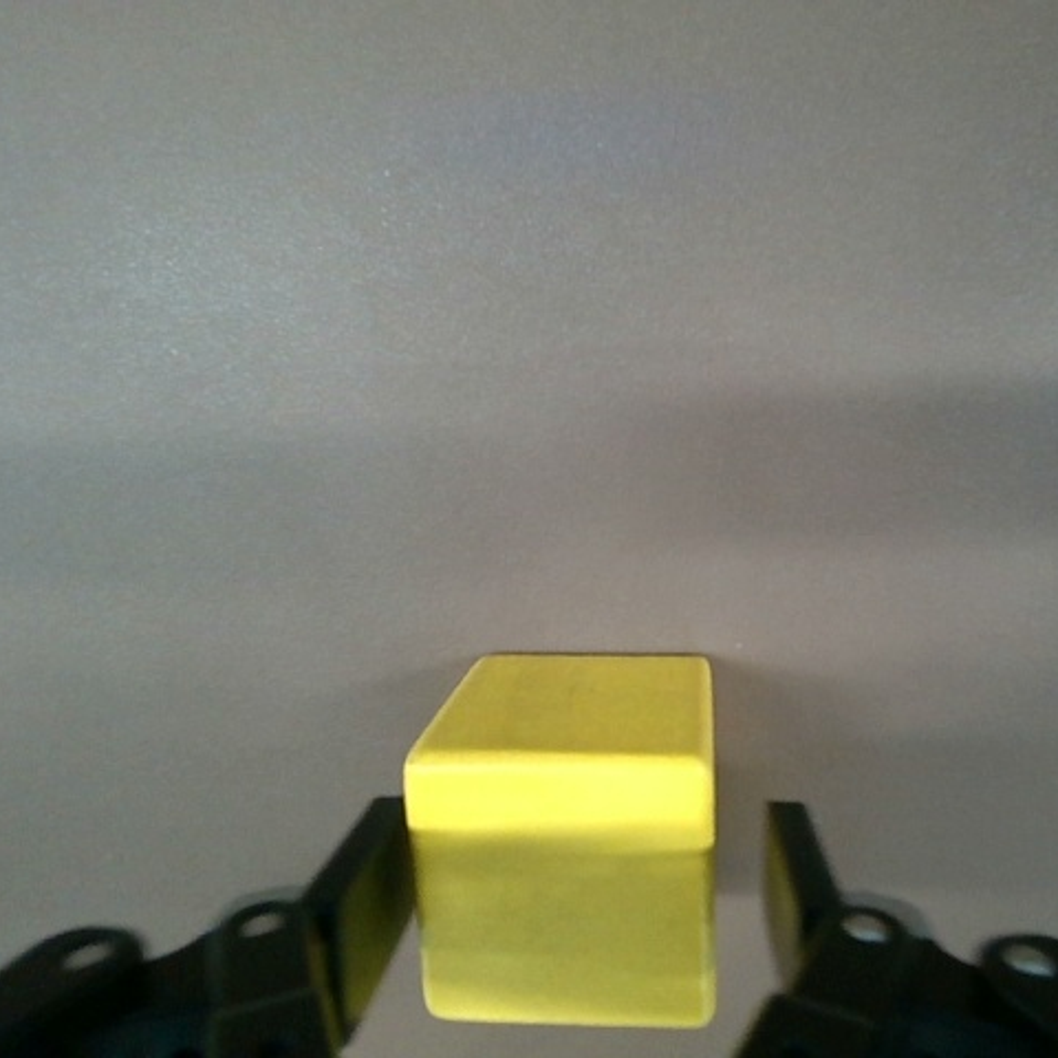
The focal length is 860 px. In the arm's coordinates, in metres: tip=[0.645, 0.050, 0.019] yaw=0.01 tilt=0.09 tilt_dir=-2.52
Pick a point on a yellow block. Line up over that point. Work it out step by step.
Yellow block: pixel (560, 776)
Going straight down, the gripper lands at: (595, 842)
Gap right in the picture ~ -0.002 m
Gap up in the picture ~ 0.026 m
Picture right, in the arm's axes = (cos(yaw), sin(yaw)) = (cos(0.01), sin(0.01)) = (1.000, 0.010)
Picture up, in the arm's axes = (-sin(yaw), cos(yaw)) = (-0.010, 1.000)
Move = gap right * picture right + gap up * picture up = -0.002 * (1.000, 0.010) + 0.026 * (-0.010, 1.000) = (-0.002, 0.026) m
Goal = tip + move = (0.645, 0.050) + (-0.002, 0.026) = (0.643, 0.076) m
Length of the move = sqrt((-0.002)**2 + 0.026**2) = 0.026 m
Already lined up (within 0.02 m)? 0.026 >= 0.02, so no
